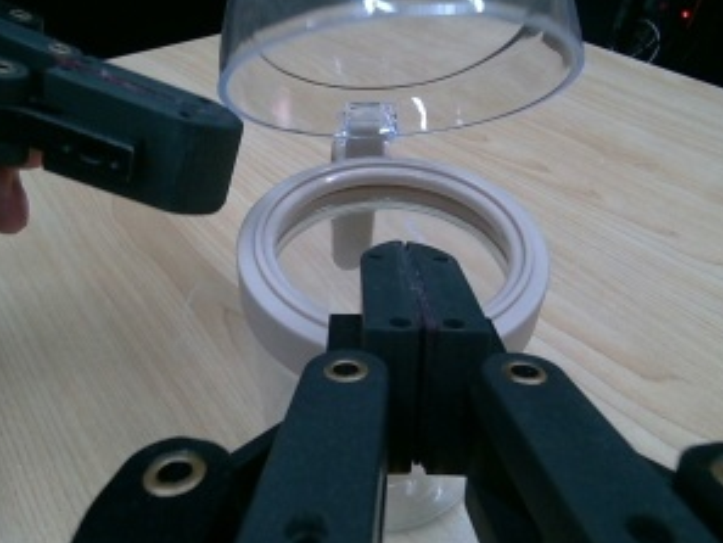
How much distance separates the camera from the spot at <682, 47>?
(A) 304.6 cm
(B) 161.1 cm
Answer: (B)
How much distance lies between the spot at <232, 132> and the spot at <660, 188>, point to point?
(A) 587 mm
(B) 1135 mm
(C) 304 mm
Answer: (C)
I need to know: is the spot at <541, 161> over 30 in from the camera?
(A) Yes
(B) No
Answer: (B)
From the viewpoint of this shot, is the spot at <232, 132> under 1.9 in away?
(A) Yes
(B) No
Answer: (B)
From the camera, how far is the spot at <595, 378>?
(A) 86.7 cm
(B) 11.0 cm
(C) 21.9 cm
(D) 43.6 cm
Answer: (C)
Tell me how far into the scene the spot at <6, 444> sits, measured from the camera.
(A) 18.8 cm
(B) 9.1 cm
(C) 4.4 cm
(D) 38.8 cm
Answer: (A)
